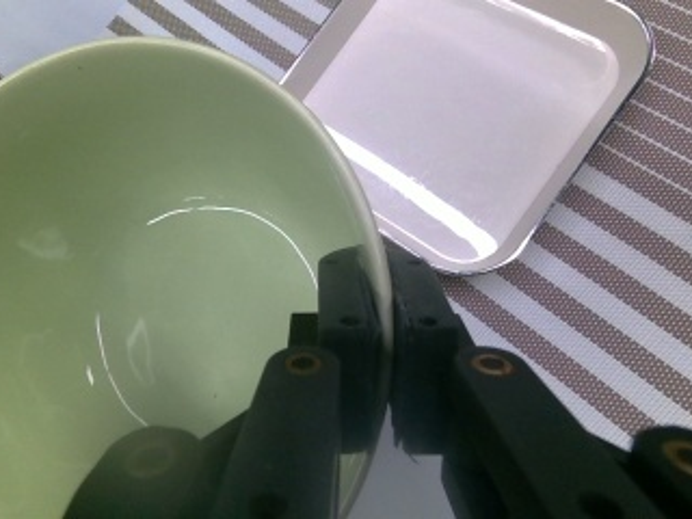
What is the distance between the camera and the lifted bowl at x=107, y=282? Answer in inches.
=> Approx. 6.4 inches
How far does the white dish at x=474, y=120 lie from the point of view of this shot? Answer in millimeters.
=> Approx. 241 millimeters
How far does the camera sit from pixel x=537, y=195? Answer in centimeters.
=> Approx. 22.6 centimeters
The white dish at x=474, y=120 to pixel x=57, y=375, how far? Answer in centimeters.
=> Approx. 21.6 centimeters
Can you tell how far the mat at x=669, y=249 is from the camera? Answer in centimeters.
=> Approx. 21.3 centimeters
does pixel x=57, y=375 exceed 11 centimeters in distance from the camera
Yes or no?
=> Yes
